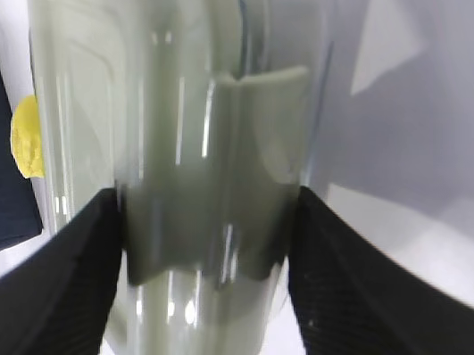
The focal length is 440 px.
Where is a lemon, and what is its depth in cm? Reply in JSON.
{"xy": [27, 140], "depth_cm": 26.8}
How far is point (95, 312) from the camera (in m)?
0.093
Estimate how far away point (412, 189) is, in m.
0.111
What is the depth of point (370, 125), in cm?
11.7
